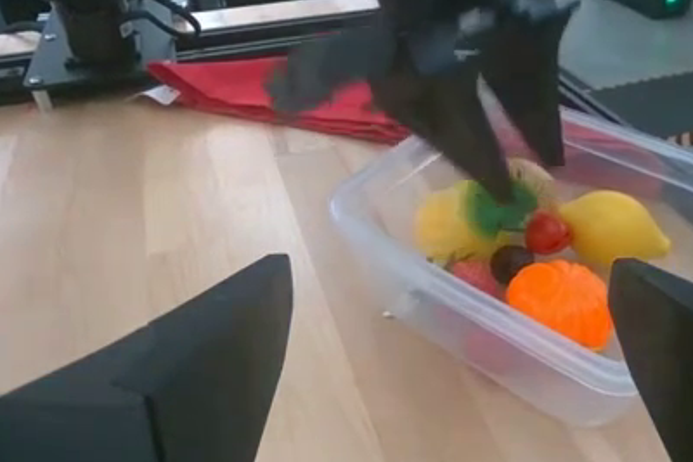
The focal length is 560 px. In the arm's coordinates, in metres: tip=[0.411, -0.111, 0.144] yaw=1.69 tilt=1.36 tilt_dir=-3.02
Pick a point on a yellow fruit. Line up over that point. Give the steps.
Yellow fruit: at (615, 232)
Spot straight below the gripper: below the picture
Offset right in the picture ≈ 0.112 m
Offset up in the picture ≈ 0.169 m
Picture right, in the arm's axes = (cos(yaw), sin(yaw)) = (cos(1.69), sin(1.69)) = (-0.119, 0.993)
Picture up, in the arm's axes = (-sin(yaw), cos(yaw)) = (-0.993, -0.119)
Move = offset right × picture right + offset up × picture up = 0.112 × (-0.119, 0.993) + 0.169 × (-0.993, -0.119) = (-0.181, 0.091) m
New position = tip + move = (0.411, -0.111) + (-0.181, 0.091) = (0.230, -0.020) m
Length of the move = √((-0.181)² + 0.091²) = 0.203 m
Lined up before the move (within 0.02 m)? 0.203 ≥ 0.02, so no
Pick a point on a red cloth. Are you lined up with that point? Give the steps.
Red cloth: at (219, 87)
Spot straight below the gripper: below the picture
Offset right in the picture ≈ -0.166 m
Offset up in the picture ≈ 0.381 m
Picture right, in the arm's axes = (cos(yaw), sin(yaw)) = (cos(1.69), sin(1.69)) = (-0.119, 0.993)
Picture up, in the arm's axes = (-sin(yaw), cos(yaw)) = (-0.993, -0.119)
Move = offset right × picture right + offset up × picture up = -0.166 × (-0.119, 0.993) + 0.381 × (-0.993, -0.119) = (-0.359, -0.210) m
New position = tip + move = (0.411, -0.111) + (-0.359, -0.210) = (0.052, -0.321) m
Length of the move = √((-0.359)² + (-0.210)²) = 0.416 m
Lined up (within 0.02 m)? 0.416 ≥ 0.02, so no
